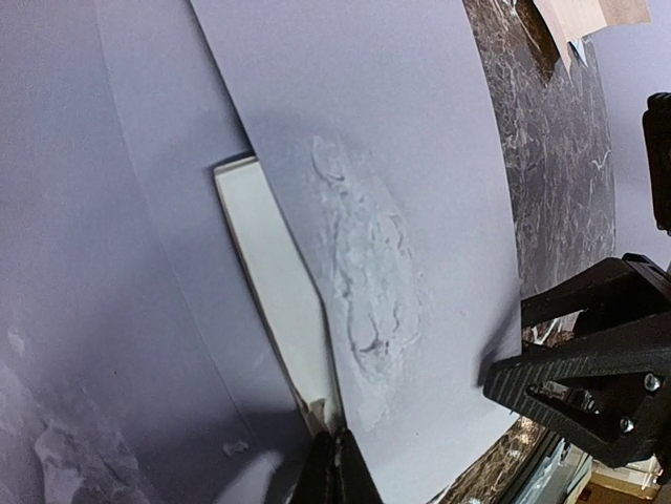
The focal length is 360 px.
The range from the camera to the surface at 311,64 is 3.1 inches.
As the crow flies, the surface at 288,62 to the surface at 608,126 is 22.2 inches.
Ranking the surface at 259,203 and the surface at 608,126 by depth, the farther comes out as the surface at 608,126.
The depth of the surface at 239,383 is 2.9 inches.
